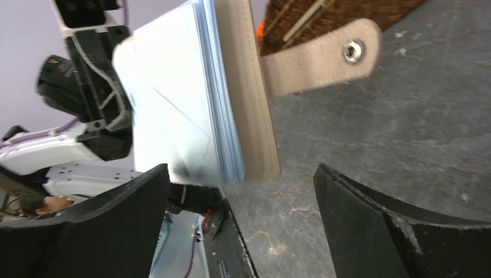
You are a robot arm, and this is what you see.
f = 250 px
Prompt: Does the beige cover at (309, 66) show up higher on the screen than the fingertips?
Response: Yep.

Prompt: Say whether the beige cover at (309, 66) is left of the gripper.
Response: Nope

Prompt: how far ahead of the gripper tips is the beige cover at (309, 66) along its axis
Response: Close to 0.7 cm.

